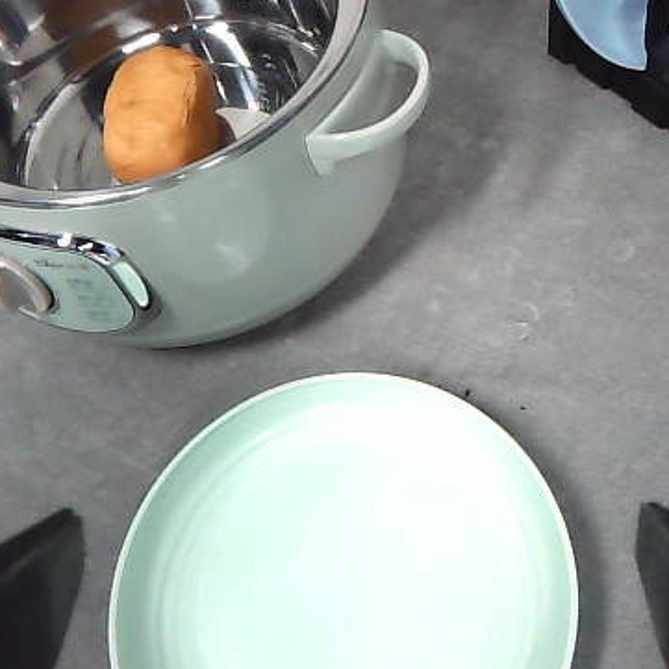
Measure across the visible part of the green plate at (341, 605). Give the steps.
True size ≈ 19.7 cm
Edges: (115, 577), (575, 577)
Apparent size = 575 - 115 = 460 px
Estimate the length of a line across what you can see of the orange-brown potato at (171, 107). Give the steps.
True size ≈ 5.9 cm
Edges: (106, 124), (215, 97)
Apparent size = √((215 - 106)² + (124 - 97)²) = 112 px
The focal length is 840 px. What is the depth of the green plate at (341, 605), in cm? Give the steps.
Depth = focal length · true size / apparent size = 840 · 19.7 / 460 = 36.0 cm
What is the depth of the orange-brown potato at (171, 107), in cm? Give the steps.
Depth = focal length · true size / apparent size = 840 · 5.9 / 112 = 44.2 cm
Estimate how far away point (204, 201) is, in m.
0.349
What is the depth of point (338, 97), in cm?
36.2
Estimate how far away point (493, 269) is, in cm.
45.3
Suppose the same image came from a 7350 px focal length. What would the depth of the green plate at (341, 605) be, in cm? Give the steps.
Depth = focal length · true size / apparent size = 7350 · 19.7 / 460 = 314.8 cm
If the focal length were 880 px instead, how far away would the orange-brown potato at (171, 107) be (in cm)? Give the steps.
Depth = focal length · true size / apparent size = 880 · 5.9 / 112 = 46.4 cm
